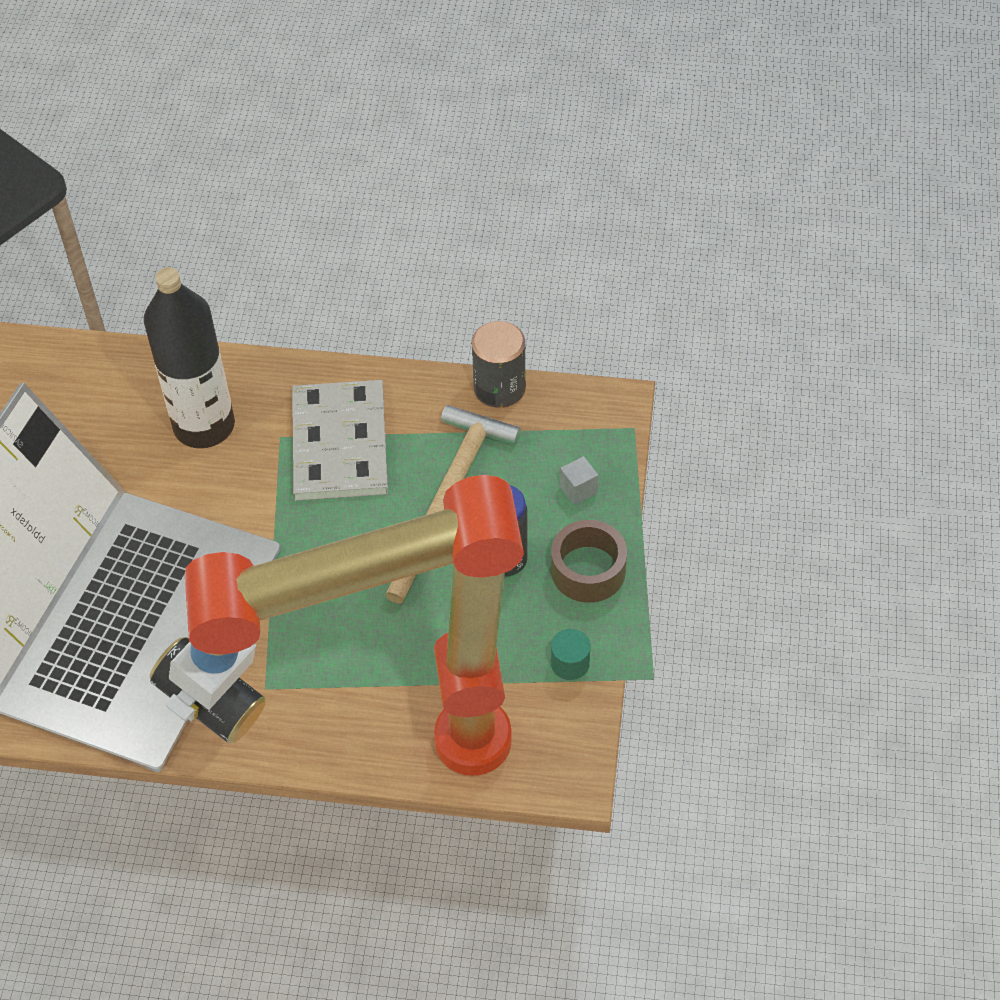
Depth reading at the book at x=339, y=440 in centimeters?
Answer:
255cm.
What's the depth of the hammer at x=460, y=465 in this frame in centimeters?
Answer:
251cm.
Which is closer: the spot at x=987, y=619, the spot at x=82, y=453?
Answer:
The spot at x=82, y=453.
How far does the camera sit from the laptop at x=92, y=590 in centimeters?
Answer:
242cm.
